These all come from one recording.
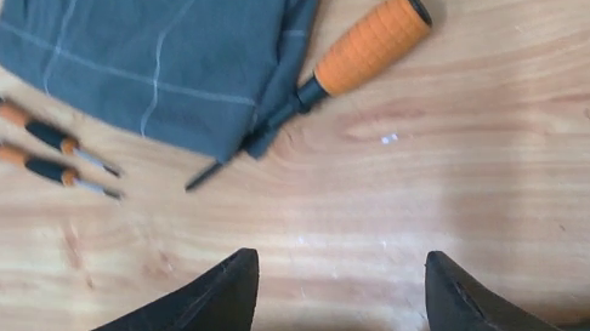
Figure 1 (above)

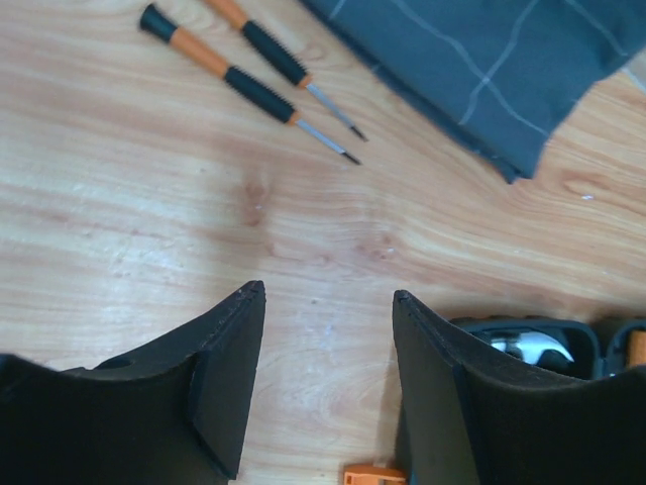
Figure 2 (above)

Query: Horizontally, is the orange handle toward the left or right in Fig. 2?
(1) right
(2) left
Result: 2
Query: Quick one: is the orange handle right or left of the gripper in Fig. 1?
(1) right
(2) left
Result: 1
